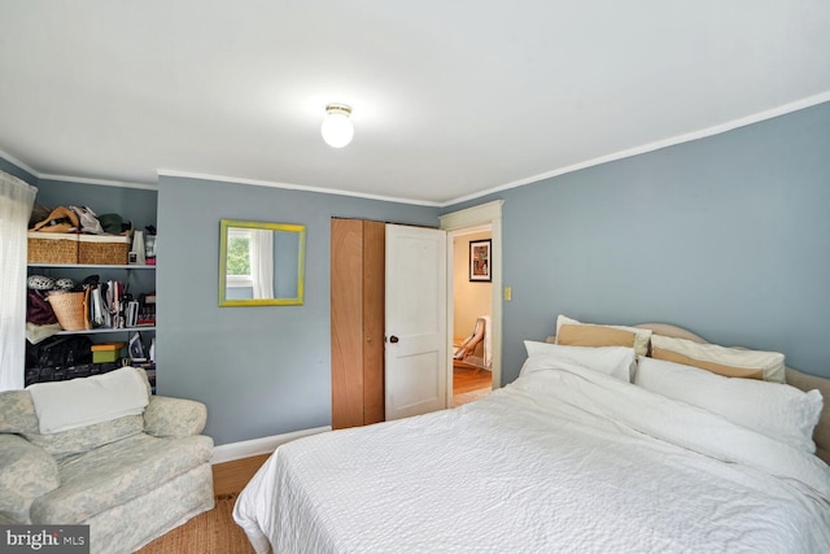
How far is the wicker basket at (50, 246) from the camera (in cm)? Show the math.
Edge pixels: (27, 248), (78, 249)
Real span ≈ 37.1 cm
Apparent span = sqrt((78 - 27)^2 + (249 - 248)^2) = 51 px
Focal length ≈ 380 px
Depth = focal length * real span / apparent span = 380 * 37.1 / 51 = 276.4 cm
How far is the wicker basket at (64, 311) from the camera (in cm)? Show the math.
Edge pixels: (67, 291), (67, 331)
Real span ≈ 29.5 cm
Apparent span = 331 - 291 = 40 px
Depth = focal length * real span / apparent span = 380 * 29.5 / 40 = 280.2 cm
